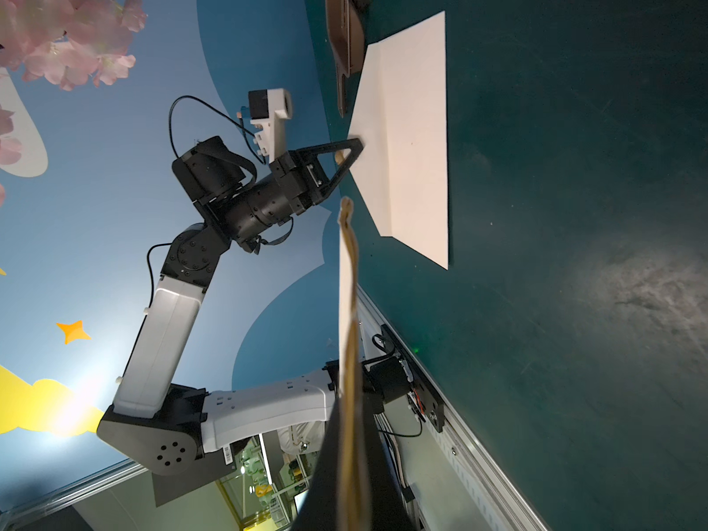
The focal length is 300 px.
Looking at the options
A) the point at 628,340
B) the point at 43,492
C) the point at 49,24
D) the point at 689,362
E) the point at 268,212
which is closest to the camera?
the point at 689,362

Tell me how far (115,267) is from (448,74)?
723 mm

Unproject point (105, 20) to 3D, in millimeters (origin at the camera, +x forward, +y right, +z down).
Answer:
(223, -200, -183)

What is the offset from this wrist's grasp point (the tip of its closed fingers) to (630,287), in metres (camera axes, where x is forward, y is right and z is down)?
(0.069, 0.152, -0.035)

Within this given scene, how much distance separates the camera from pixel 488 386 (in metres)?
0.325

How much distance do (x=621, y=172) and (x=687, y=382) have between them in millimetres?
103

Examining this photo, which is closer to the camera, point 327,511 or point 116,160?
point 327,511

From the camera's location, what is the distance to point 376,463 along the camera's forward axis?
0.069 m

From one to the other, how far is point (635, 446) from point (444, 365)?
8.85 inches

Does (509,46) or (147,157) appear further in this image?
(147,157)

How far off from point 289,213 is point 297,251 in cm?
37.3

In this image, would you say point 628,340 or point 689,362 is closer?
point 689,362

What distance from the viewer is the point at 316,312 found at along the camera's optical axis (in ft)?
2.679

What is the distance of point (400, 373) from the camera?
0.520 metres

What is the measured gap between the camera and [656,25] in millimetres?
124

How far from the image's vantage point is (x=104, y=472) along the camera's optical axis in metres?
0.777

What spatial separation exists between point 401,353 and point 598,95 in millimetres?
452

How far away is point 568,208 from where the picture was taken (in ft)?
0.603

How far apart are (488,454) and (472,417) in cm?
3.8

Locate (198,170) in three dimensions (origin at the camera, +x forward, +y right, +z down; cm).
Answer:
(33.9, -18.4, -10.4)

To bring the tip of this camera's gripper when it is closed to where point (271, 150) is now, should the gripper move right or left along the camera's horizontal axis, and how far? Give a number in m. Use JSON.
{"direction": "left", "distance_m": 0.093}

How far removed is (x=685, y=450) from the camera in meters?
0.169

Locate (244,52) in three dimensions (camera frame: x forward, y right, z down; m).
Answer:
(0.562, -0.219, -0.393)

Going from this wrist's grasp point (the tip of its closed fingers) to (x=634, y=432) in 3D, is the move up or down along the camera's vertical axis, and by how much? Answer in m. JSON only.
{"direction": "down", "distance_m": 0.048}

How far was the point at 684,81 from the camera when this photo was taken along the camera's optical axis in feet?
0.400

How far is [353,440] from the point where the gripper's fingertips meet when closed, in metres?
0.023

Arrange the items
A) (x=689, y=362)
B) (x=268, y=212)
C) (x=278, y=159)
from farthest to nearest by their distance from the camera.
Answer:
(x=268, y=212) → (x=278, y=159) → (x=689, y=362)
